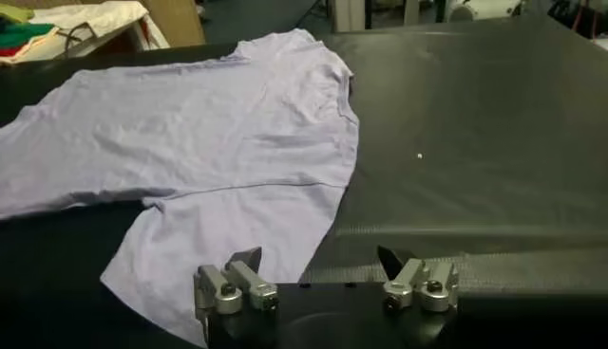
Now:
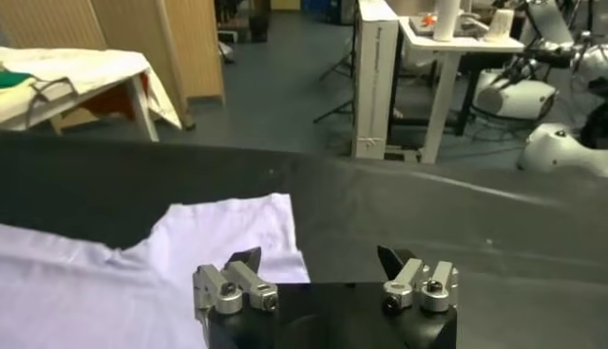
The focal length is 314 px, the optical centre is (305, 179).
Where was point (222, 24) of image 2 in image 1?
out of view
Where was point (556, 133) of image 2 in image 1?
hidden
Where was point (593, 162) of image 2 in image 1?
hidden
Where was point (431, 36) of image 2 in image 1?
out of view
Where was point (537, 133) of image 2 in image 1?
hidden
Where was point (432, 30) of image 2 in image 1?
out of view
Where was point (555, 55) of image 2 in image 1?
out of view
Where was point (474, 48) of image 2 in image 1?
out of view
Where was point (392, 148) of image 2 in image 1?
hidden
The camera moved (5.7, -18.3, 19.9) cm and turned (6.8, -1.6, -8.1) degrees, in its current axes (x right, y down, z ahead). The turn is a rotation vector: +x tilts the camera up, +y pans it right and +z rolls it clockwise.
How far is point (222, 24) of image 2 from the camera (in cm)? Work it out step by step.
In image 1: out of view, so can't triangulate
Estimated depth: about 475.0 cm
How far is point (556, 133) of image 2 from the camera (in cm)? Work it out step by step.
In image 1: hidden, so can't triangulate
Estimated depth: about 158.9 cm
